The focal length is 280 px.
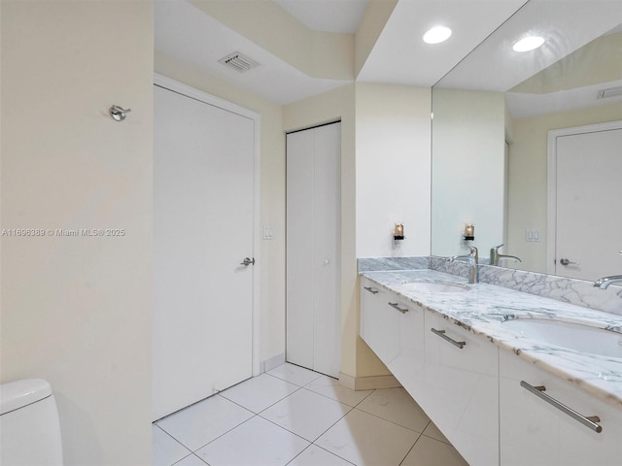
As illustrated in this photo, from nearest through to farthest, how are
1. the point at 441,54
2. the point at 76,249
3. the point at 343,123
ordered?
the point at 76,249 < the point at 441,54 < the point at 343,123

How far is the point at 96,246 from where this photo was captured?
1.08 m

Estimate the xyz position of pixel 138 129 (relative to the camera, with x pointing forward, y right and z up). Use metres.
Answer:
(1.18, -0.73, 0.44)

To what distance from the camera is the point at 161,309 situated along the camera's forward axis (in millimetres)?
1759

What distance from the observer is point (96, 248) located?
3.54ft

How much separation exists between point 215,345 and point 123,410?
0.91 metres

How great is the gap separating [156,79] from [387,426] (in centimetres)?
250

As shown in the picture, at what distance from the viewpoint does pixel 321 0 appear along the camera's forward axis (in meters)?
1.77

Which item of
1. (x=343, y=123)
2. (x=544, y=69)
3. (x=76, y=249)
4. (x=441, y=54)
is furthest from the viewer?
(x=343, y=123)

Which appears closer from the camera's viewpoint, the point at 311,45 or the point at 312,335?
the point at 311,45

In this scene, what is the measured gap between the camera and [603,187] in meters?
1.13

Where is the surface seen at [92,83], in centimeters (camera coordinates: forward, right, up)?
(106, -82, 57)

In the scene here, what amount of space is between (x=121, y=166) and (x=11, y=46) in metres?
0.45

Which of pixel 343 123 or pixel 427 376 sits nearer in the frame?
pixel 427 376

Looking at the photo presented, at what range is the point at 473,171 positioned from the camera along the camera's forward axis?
6.38ft

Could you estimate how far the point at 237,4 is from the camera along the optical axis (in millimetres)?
1552

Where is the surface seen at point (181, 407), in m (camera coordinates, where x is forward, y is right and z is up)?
(1.84, -0.85, -1.15)

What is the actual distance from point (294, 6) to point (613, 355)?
7.70 feet

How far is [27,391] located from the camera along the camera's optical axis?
2.75 ft

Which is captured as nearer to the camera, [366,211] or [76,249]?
[76,249]

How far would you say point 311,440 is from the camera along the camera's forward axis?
1567 millimetres

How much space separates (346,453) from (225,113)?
7.50ft

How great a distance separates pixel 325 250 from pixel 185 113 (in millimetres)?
1413
